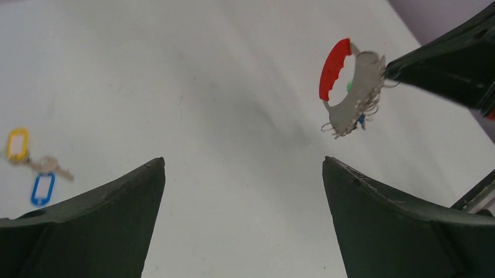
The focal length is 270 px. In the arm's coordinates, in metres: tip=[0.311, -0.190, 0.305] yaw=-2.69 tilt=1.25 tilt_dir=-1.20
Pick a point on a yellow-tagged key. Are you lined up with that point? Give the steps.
Yellow-tagged key: at (17, 140)
Spot straight below the gripper: (201, 208)
Offset right in the picture ≈ -0.271 m
Offset up in the picture ≈ 0.088 m
Picture right, in the arm's axes = (cos(yaw), sin(yaw)) = (cos(-2.69), sin(-2.69)) = (-0.900, -0.436)
Picture up, in the arm's axes = (-sin(yaw), cos(yaw)) = (0.436, -0.900)
Move = offset right × picture right + offset up × picture up = -0.271 × (-0.900, -0.436) + 0.088 × (0.436, -0.900) = (0.282, 0.039) m
Target = tip + move = (0.311, -0.190) + (0.282, 0.039) = (0.593, -0.151) m
Length of the move = √(0.282² + 0.039²) = 0.285 m
Lined up (within 0.02 m)? 0.285 ≥ 0.02, so no
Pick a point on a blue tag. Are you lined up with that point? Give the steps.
Blue tag: at (44, 182)
Spot straight below the gripper: (201, 208)
Offset right in the picture ≈ -0.224 m
Offset up in the picture ≈ 0.030 m
Picture right, in the arm's axes = (cos(yaw), sin(yaw)) = (cos(-2.69), sin(-2.69)) = (-0.900, -0.436)
Picture up, in the arm's axes = (-sin(yaw), cos(yaw)) = (0.436, -0.900)
Move = offset right × picture right + offset up × picture up = -0.224 × (-0.900, -0.436) + 0.030 × (0.436, -0.900) = (0.215, 0.071) m
Target = tip + move = (0.311, -0.190) + (0.215, 0.071) = (0.526, -0.119) m
Length of the move = √(0.215² + 0.071²) = 0.226 m
Lined up (within 0.02 m)? 0.226 ≥ 0.02, so no
